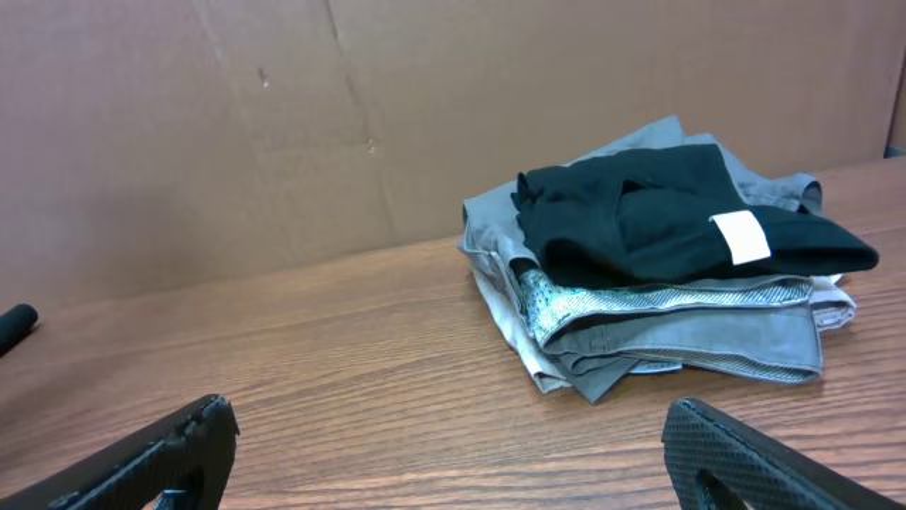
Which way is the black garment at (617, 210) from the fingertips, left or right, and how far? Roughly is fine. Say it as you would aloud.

One hundred twenty-five millimetres right.

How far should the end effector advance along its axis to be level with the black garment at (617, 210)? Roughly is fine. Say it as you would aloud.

Two hundred fifty-six millimetres.

